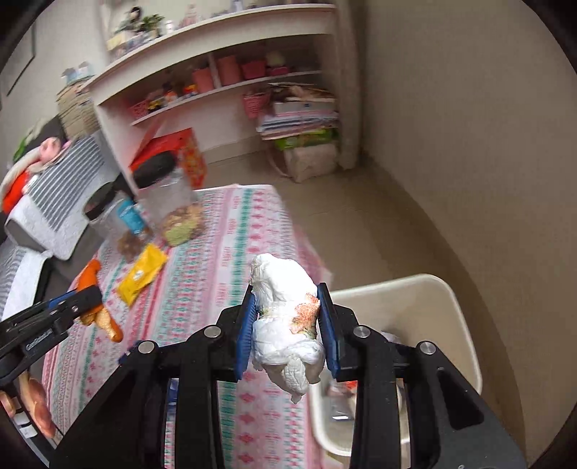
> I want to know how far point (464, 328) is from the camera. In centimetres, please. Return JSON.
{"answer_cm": 21.1}
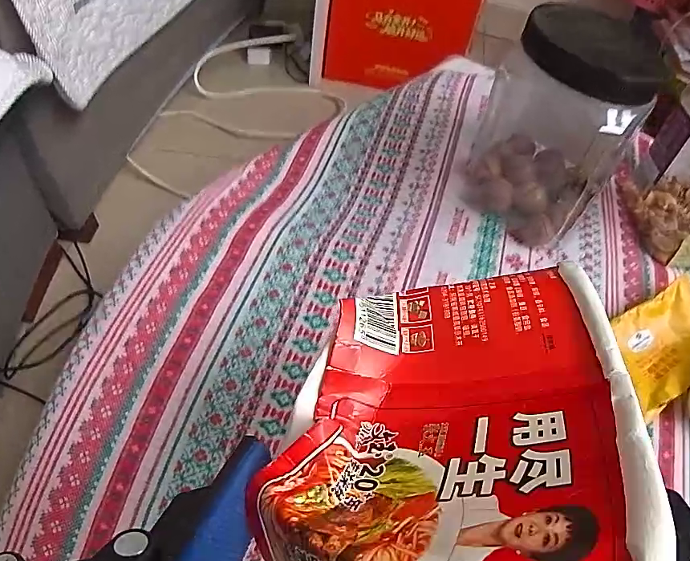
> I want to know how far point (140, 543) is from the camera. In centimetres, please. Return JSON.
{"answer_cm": 7.5}
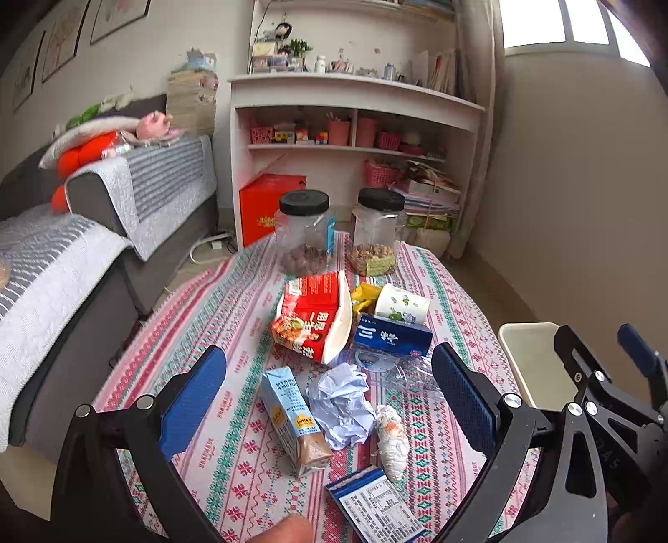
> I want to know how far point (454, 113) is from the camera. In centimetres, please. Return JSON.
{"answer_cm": 77.6}
